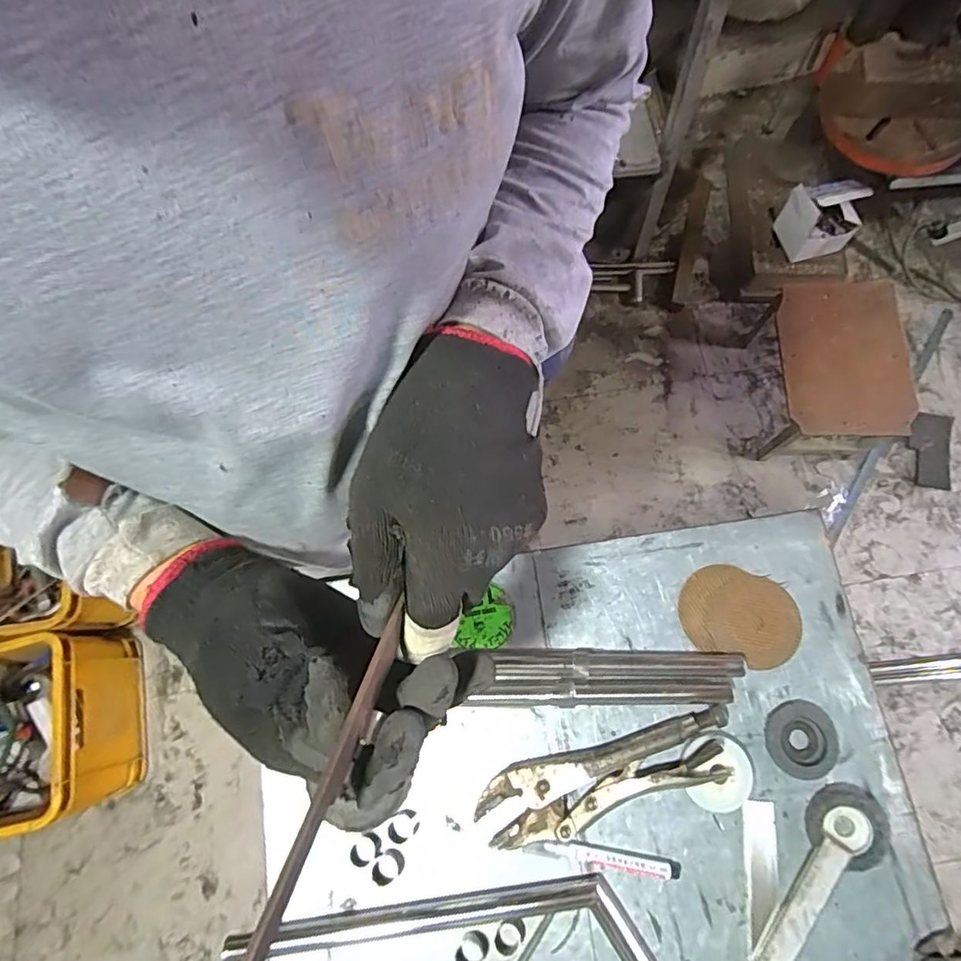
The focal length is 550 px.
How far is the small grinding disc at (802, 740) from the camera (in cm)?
47.7
